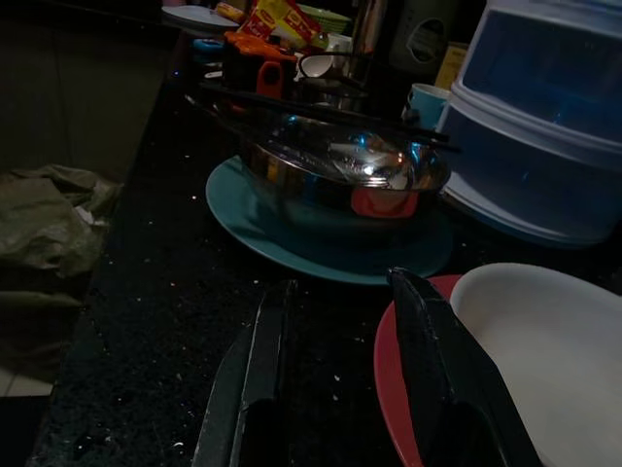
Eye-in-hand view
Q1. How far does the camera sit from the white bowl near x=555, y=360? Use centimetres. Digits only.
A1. 23.9

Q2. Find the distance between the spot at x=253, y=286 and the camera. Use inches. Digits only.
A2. 11.1

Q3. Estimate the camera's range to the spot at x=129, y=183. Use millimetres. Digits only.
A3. 363

